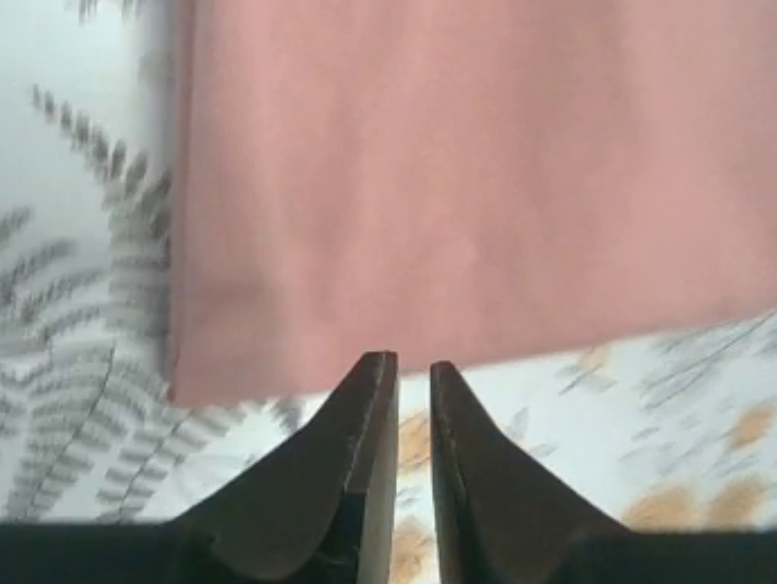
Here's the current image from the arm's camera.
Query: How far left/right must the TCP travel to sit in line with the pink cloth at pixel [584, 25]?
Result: I need to move sideways to line up with the pink cloth, and the move is 37 mm right.
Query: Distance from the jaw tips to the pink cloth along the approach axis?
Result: Depth-wise, along the approach, the pink cloth lies in front of the fingers by 79 mm.
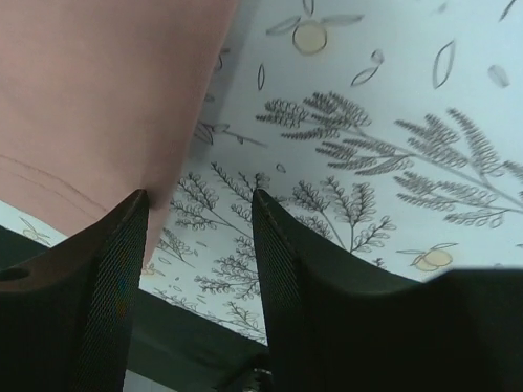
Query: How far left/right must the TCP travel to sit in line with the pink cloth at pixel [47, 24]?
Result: I need to move sideways to line up with the pink cloth, and the move is 47 mm left.
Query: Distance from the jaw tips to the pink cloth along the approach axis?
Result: Depth-wise, along the approach, the pink cloth lies in front of the fingers by 30 mm.
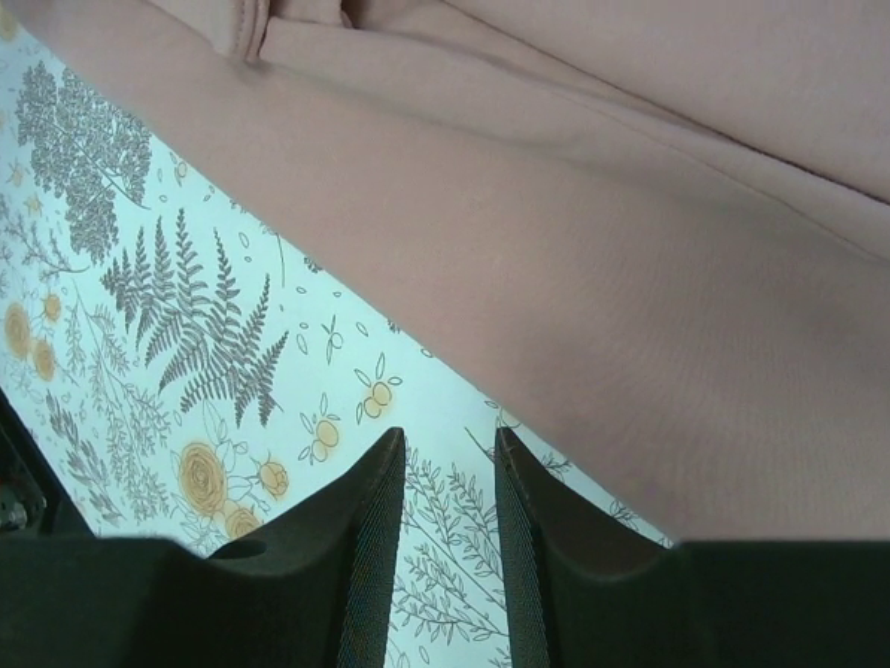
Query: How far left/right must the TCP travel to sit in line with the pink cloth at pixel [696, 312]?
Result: I need to move sideways to line up with the pink cloth at pixel [696, 312], and the move is 72 mm right.
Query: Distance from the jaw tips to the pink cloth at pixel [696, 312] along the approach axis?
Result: Depth-wise, along the approach, the pink cloth at pixel [696, 312] lies in front of the fingers by 40 mm.
